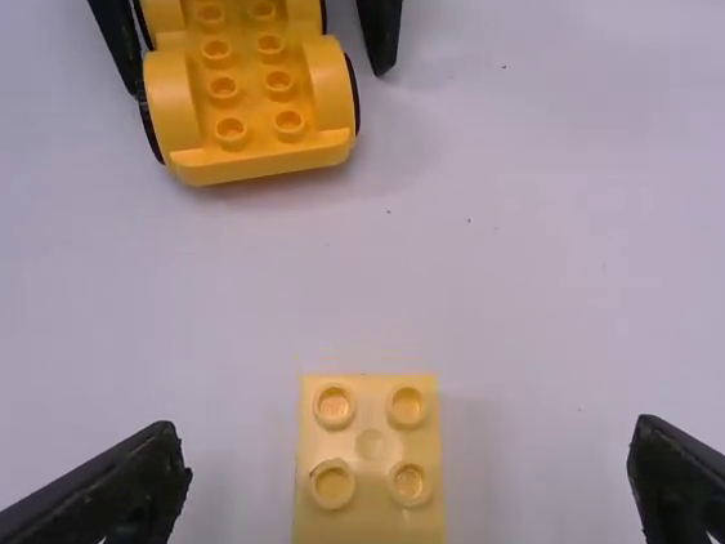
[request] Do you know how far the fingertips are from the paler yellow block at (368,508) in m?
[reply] Roughly 0.018 m.
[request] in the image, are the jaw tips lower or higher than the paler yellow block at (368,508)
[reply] Higher.
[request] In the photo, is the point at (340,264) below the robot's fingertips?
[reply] No.
